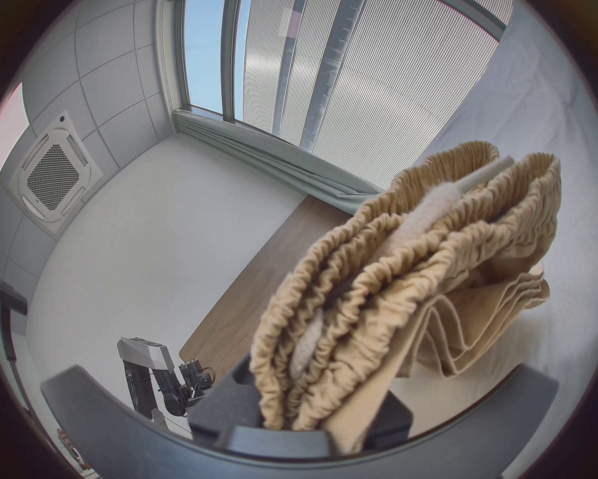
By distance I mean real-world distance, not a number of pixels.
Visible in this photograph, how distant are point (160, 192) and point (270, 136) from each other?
1124mm

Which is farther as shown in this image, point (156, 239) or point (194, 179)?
point (194, 179)

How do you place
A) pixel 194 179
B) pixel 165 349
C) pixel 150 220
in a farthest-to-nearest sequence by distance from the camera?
pixel 194 179 > pixel 150 220 > pixel 165 349

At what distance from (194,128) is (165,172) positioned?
0.596 m

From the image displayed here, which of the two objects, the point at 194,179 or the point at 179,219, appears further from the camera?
the point at 194,179

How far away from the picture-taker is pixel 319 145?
107.2 cm

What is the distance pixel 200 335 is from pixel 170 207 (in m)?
1.023

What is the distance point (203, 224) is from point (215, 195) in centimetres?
27.9

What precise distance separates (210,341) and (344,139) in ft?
4.852

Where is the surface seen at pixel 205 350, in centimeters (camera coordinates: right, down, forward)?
(-51.6, 60.7, 71.3)

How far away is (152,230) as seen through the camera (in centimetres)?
100.0

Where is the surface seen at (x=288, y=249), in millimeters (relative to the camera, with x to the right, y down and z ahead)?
(-64, 62, 1085)

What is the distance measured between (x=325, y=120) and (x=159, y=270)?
150.9 centimetres

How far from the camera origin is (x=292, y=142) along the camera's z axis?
46.35 inches

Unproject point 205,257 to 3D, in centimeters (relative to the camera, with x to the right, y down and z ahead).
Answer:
(-62.0, 11.4, 98.6)

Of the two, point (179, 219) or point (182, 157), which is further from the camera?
point (182, 157)

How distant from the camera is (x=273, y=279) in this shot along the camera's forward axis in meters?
0.974

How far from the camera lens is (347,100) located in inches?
29.83

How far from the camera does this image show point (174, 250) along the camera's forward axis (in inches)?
38.06

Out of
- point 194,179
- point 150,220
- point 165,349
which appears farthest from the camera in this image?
point 194,179

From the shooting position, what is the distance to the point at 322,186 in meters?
1.160

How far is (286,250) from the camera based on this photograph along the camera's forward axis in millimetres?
1080

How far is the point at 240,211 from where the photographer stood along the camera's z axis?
119.6cm
